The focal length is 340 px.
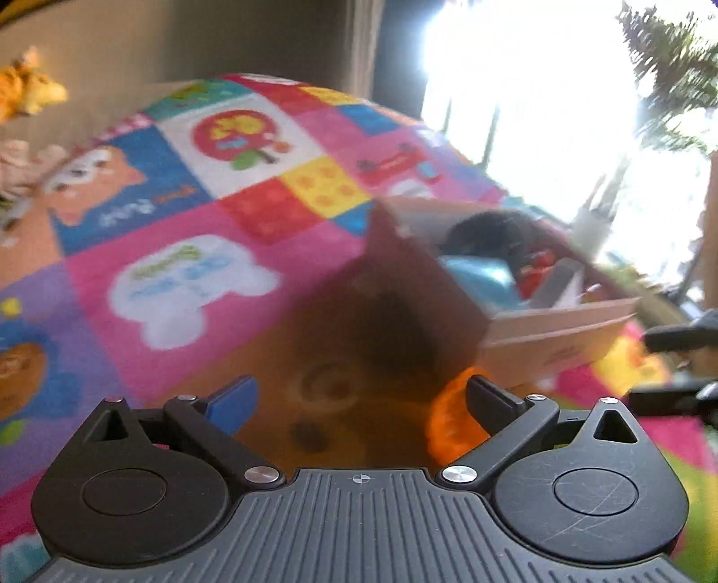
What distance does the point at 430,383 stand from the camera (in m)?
0.211

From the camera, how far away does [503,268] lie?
245mm

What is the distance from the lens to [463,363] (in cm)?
18.5

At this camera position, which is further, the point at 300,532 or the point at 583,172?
the point at 583,172

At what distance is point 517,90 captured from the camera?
214.0 cm

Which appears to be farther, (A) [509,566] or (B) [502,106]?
(B) [502,106]

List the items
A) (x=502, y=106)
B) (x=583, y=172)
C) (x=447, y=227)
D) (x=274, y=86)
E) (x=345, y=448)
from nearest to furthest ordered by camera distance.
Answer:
1. (x=345, y=448)
2. (x=447, y=227)
3. (x=274, y=86)
4. (x=583, y=172)
5. (x=502, y=106)

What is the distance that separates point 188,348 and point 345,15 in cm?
104.5

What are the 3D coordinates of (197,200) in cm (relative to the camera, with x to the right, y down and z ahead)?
(-18.7, -11.1, 34.6)

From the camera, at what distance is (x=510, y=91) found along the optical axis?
2199 millimetres

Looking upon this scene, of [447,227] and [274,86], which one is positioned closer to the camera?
[447,227]

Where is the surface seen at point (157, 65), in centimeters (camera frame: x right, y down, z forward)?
(-76.1, -87.3, 86.8)

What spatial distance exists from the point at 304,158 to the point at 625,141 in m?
1.832

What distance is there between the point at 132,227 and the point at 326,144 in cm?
31.4

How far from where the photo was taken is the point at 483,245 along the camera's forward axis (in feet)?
0.941

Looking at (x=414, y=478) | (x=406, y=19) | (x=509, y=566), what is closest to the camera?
(x=509, y=566)

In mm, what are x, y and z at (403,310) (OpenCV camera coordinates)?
(35, 11, 260)

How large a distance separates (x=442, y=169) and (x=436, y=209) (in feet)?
0.913

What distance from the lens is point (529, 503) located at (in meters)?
0.048

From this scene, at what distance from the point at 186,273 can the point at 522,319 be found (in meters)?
0.269

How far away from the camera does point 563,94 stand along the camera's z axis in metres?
1.818

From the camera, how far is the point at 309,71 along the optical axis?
3.353 feet

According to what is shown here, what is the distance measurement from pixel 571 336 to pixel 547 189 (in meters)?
2.592
